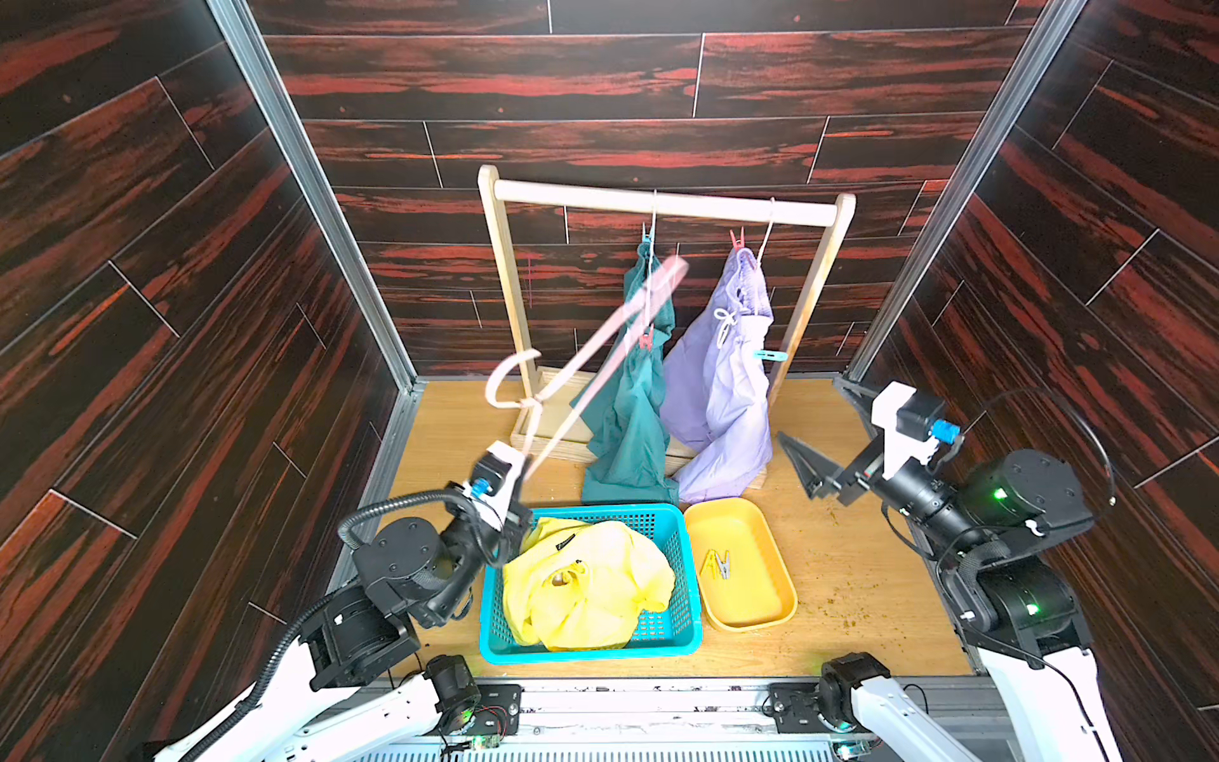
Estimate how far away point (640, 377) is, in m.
0.690
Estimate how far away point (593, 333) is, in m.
0.493
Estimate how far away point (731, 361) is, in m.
0.742
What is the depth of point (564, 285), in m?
1.014
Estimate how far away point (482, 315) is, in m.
1.095
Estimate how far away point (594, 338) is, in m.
0.493
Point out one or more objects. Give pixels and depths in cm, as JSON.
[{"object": "yellow clothespin", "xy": [711, 565], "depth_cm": 89.4}, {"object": "yellow plastic tray", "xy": [743, 572], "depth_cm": 88.8}]
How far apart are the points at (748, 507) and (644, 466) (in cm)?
23.4
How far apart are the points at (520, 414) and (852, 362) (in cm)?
86.3
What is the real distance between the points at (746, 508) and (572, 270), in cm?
61.1
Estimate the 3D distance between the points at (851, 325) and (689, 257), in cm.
47.4
